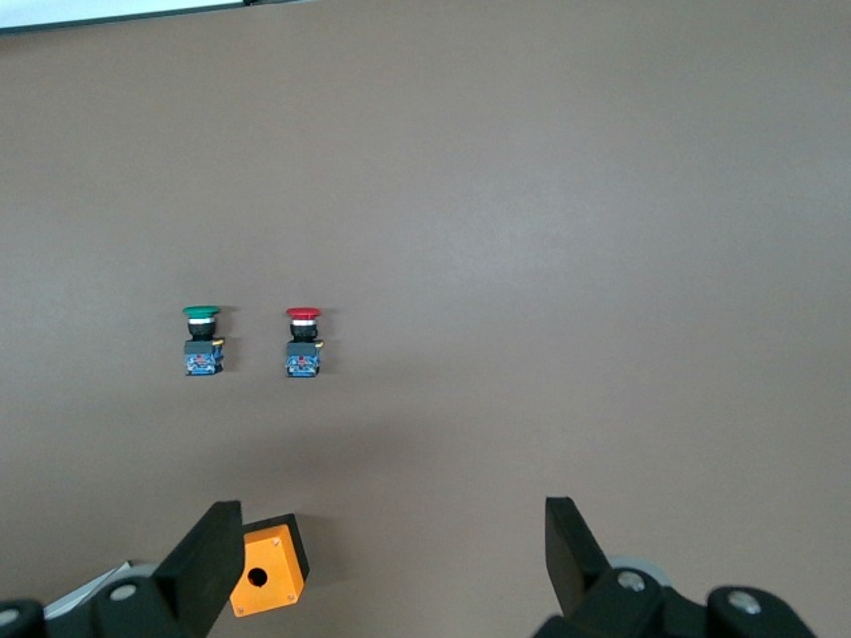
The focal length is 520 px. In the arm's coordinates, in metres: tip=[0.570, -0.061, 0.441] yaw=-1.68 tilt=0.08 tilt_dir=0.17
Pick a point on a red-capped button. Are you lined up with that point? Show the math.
Red-capped button: at (303, 342)
Where the gripper would land: (425, 358)
Gap right in the image ≈ -0.137 m
Gap up in the image ≈ 0.023 m
Image right, in the arm's axes = (cos(yaw), sin(yaw)) = (cos(-1.68), sin(-1.68)) = (-0.109, -0.994)
Image up, in the arm's axes = (-sin(yaw), cos(yaw)) = (0.994, -0.109)
Move = gap right * image right + gap up * image up = -0.137 * (-0.109, -0.994) + 0.023 * (0.994, -0.109) = (0.038, 0.134) m
Goal = tip + move = (0.570, -0.061) + (0.038, 0.134) = (0.608, 0.073) m
Distance to move = sqrt(0.038^2 + 0.134^2) = 0.139 m
Lined up (within 0.02 m)? 0.139 >= 0.02, so no
